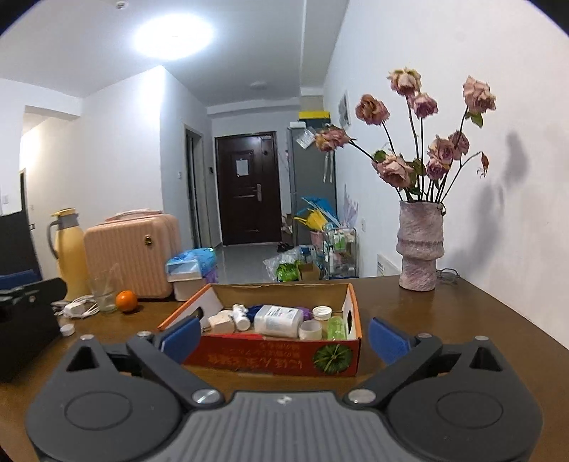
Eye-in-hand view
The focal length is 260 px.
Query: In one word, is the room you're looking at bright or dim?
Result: Bright
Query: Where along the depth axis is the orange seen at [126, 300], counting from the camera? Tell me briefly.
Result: 23.6 inches, roughly.
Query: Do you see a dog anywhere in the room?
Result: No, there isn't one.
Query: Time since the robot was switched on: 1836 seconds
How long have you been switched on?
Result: I have been switched on for 1836 seconds.
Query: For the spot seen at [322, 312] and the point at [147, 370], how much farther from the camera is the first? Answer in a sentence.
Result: It's 19.0 inches deeper.
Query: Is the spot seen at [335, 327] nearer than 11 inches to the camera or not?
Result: nope
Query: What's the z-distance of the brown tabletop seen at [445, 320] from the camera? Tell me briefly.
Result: 19.0 inches or so.
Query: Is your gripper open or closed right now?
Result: My gripper is open.
